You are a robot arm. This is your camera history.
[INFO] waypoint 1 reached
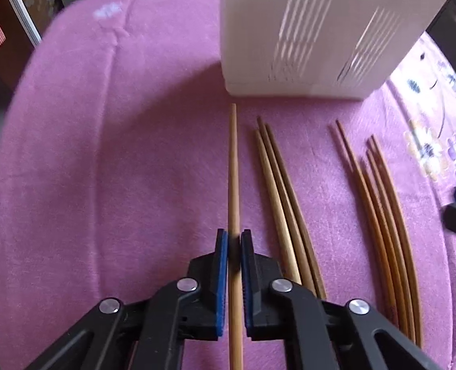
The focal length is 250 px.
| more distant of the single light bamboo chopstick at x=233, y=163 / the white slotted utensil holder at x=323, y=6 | The single light bamboo chopstick |
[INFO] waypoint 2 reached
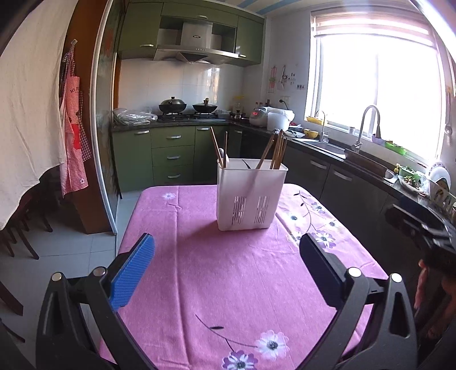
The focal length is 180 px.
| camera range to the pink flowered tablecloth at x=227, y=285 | 273 mm |
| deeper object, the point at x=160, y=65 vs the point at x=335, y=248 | The point at x=160, y=65 |
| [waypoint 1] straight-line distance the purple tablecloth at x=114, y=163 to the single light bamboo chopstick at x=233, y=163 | 84 mm |
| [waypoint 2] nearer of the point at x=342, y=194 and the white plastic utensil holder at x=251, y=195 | The white plastic utensil holder at x=251, y=195 |
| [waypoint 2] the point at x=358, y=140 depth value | 1009 mm |
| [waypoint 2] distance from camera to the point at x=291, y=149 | 1166 mm |
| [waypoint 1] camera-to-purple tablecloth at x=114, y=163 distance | 159 mm |
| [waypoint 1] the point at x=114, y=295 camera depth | 131 mm |
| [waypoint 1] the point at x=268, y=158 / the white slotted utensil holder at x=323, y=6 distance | 104 mm |
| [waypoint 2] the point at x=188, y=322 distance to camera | 199 mm |
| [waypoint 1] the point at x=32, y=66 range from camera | 192 mm |
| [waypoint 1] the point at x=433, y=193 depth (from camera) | 163 mm |
